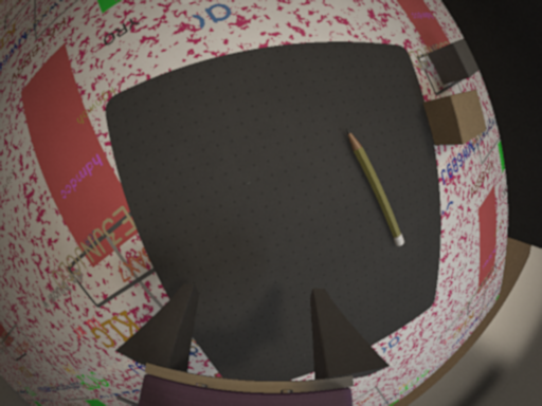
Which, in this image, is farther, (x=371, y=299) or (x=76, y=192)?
(x=371, y=299)

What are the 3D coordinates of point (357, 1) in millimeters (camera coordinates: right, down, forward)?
(81, -190, 130)

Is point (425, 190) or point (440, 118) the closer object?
point (440, 118)

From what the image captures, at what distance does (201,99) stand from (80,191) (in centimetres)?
11.5

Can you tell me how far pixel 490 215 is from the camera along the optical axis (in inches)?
8.29

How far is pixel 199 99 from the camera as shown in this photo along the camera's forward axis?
12.7cm

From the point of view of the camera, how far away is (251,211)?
146 millimetres

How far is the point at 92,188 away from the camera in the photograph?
12.2 cm

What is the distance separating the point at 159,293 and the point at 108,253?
0.051 m

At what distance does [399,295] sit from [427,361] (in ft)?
0.798

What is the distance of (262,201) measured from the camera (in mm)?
146

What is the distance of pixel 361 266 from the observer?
170 millimetres

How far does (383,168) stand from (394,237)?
60 mm

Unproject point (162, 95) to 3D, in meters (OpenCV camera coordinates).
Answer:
(-0.073, -0.072, 0.122)

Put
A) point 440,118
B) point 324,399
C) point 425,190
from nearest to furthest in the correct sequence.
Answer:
1. point 324,399
2. point 440,118
3. point 425,190

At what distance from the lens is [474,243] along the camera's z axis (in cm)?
20.9

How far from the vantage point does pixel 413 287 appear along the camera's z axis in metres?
0.190
